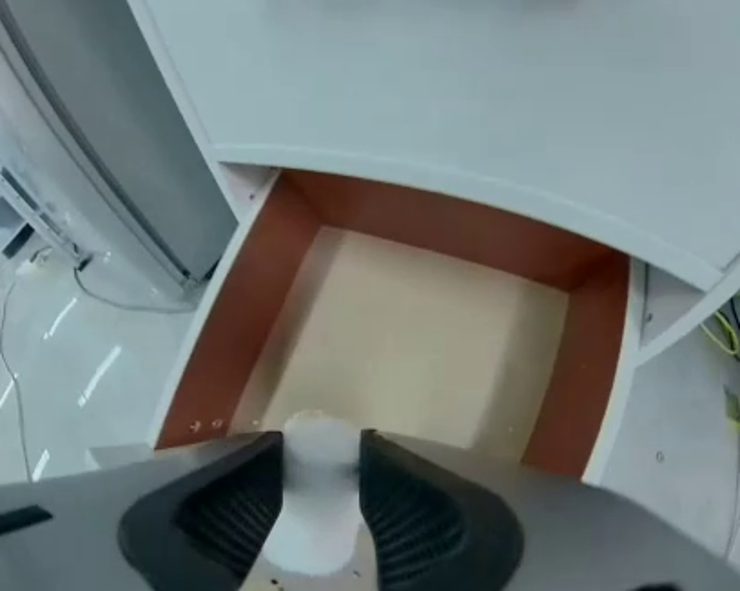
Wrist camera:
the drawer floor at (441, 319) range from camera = 26.4 cm
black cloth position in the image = No black cloth in view
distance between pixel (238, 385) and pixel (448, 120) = 28.4 cm
